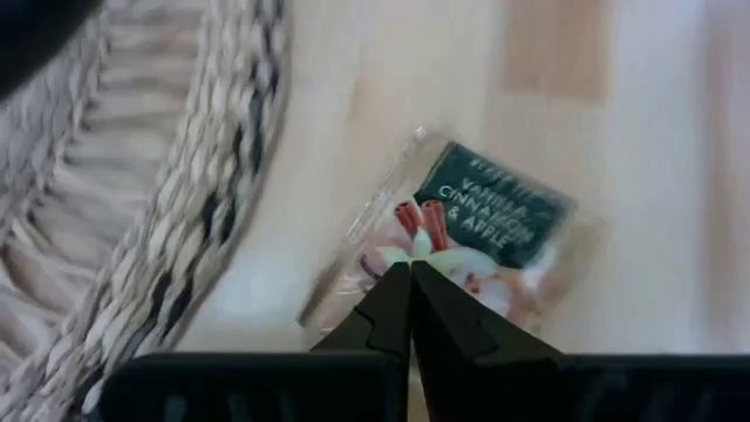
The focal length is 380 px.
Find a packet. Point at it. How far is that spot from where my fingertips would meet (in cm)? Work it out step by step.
Where the fingertips would meet: at (412, 280), depth: about 11.0 cm
Packet: at (459, 215), depth: about 12.0 cm
Ahead = object depth - fingertip depth = 12.0 - 11.0 = 1.0 cm
Right of the fingertips: about 1.6 cm
Down from the fingertips: about -1.9 cm
Total distance = sqrt(ahead^2 + right^2 + down^2) = sqrt(1.0^2 + 1.6^2 + (-1.9)^2) = 2.7 cm
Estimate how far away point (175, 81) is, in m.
0.128
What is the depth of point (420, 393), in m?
0.107
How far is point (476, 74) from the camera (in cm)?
13.4
